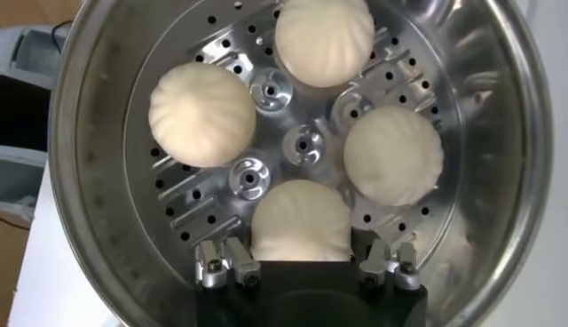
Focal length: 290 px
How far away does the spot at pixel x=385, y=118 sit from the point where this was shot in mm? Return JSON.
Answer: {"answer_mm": 210}
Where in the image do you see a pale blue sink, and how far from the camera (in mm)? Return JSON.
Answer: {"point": null, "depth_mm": null}
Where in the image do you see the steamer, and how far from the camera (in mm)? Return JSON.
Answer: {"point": [106, 204], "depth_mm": 194}
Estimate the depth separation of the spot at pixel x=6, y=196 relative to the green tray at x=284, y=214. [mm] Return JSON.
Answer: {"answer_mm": null}
